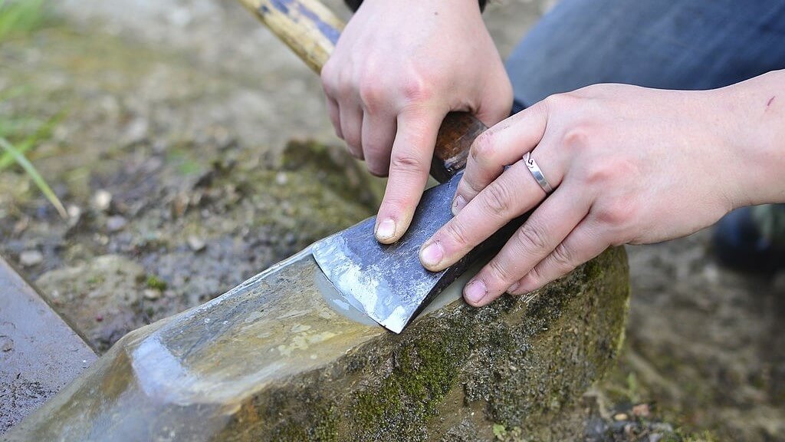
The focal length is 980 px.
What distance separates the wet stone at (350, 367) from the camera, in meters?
0.478
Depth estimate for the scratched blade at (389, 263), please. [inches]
19.8
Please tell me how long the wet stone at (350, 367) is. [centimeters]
30.9
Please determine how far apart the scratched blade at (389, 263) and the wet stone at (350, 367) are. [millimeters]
58
